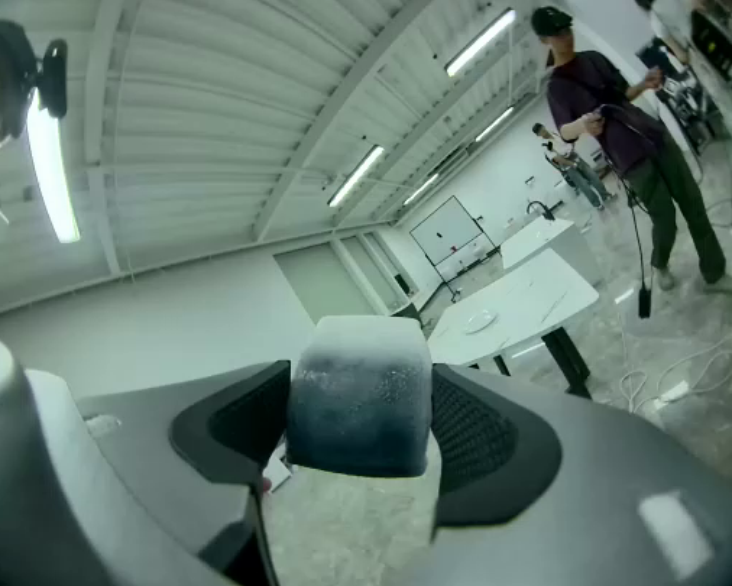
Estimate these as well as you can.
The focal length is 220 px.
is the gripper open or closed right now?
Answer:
i can't tell for sure, since the gripper's fingertips aren't clearly visible from this angle.
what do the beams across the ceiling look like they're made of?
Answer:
they look like painted metal.
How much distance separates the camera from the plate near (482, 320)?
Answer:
2.7 feet.
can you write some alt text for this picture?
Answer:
a tilted wide-angle view of a bright white workshop with a marble-look table, a whiteboard and a person in a black cap standing on the right.
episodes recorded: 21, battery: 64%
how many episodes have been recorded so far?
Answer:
21 episodes
